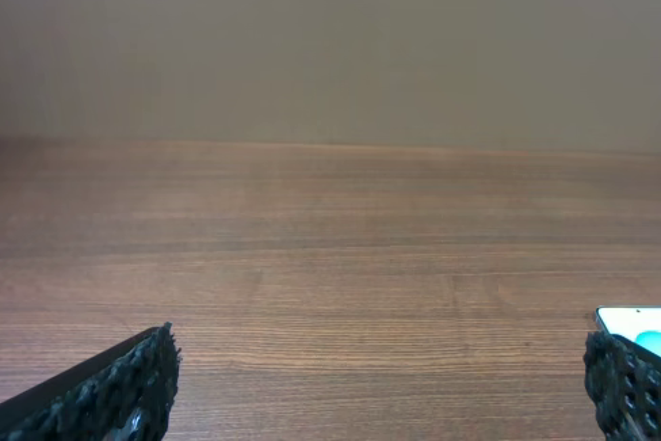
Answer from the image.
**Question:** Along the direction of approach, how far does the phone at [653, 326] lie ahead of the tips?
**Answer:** 18.6 cm

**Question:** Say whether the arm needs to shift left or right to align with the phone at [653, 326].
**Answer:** Right

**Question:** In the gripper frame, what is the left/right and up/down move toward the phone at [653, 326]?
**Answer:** 20.1 cm to the right and 16.2 cm down

